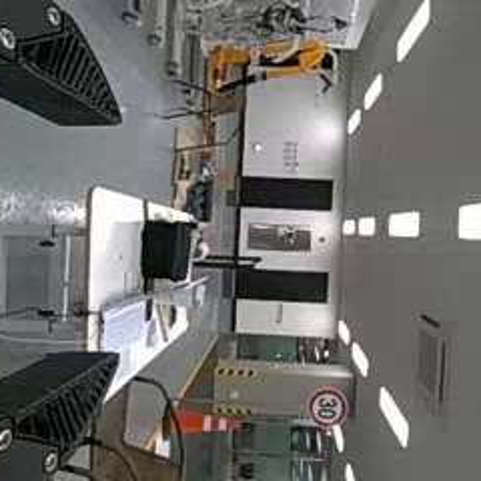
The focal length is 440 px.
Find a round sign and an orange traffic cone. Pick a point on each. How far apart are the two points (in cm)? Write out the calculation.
Round sign: at (329, 403), depth ≈ 509.5 cm
Orange traffic cone: at (195, 423), depth ≈ 465.2 cm
Difference across the image ≈ 149.9 cm
Depth difference = 509.5 - 465.2 = 44.3 cm
Total distance = √(difference across the image² + depth difference²) = √(149.9² + 44.3²) = 156.3 cm
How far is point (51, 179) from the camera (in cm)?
229.0
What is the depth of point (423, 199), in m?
4.58
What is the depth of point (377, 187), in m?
6.64
